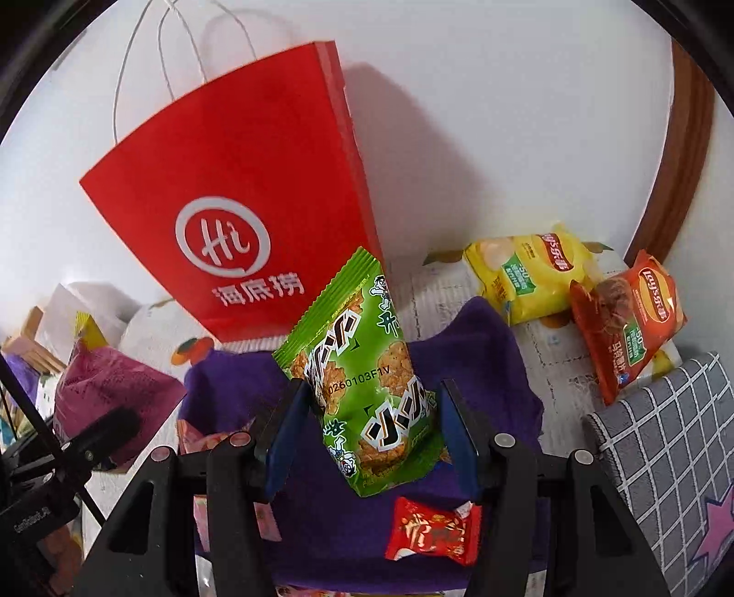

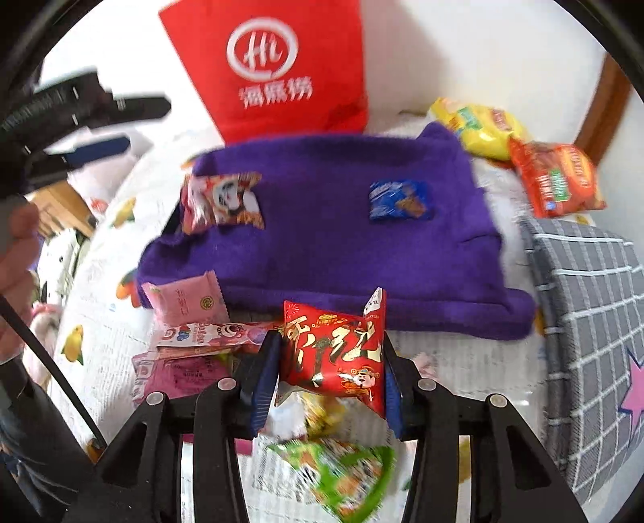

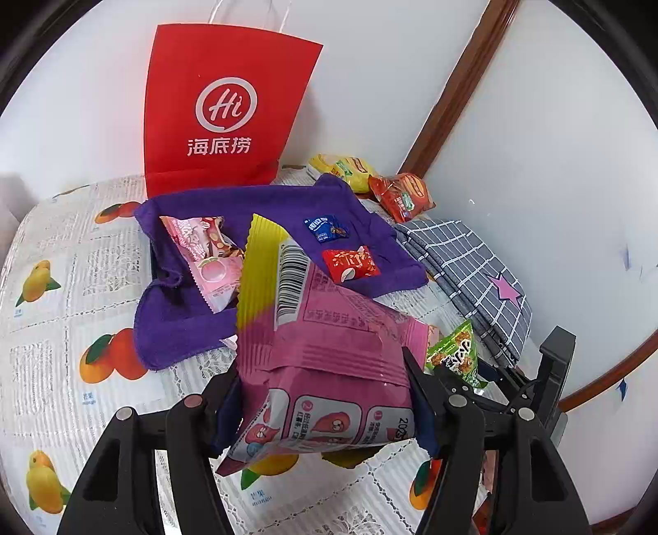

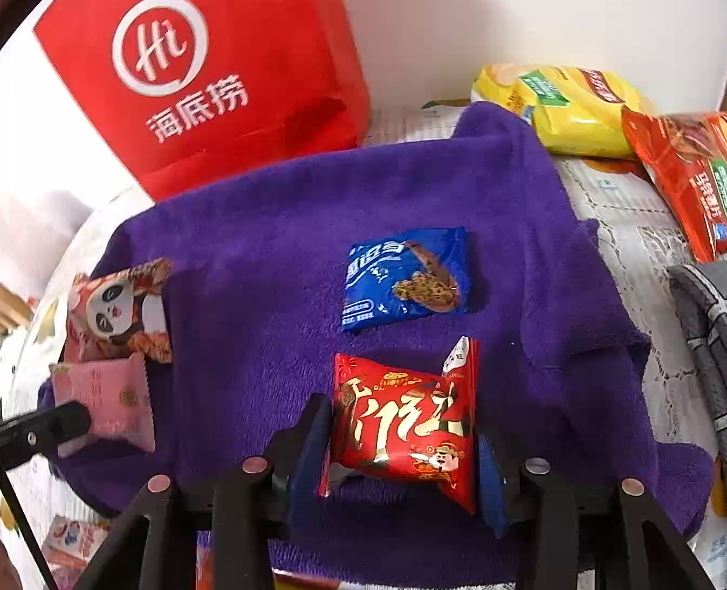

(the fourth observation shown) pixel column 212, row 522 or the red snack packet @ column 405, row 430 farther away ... red snack packet @ column 405, row 430
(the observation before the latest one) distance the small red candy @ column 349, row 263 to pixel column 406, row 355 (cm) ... 22.4
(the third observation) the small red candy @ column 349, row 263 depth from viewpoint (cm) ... 31.8
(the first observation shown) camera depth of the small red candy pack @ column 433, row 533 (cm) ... 15.3
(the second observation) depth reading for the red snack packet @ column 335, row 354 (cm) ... 9.0
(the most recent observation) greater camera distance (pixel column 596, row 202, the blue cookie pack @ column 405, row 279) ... pixel column 596, row 202
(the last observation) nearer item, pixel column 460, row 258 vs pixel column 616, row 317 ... pixel column 616, row 317
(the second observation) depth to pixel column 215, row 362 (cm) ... 16.6
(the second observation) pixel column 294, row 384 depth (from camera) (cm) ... 9.4
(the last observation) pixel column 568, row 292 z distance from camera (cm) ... 10.2
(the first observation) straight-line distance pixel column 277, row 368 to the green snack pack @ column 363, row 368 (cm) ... 19.7
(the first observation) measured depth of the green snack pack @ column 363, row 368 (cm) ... 8.9
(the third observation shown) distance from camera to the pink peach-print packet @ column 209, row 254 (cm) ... 23.5
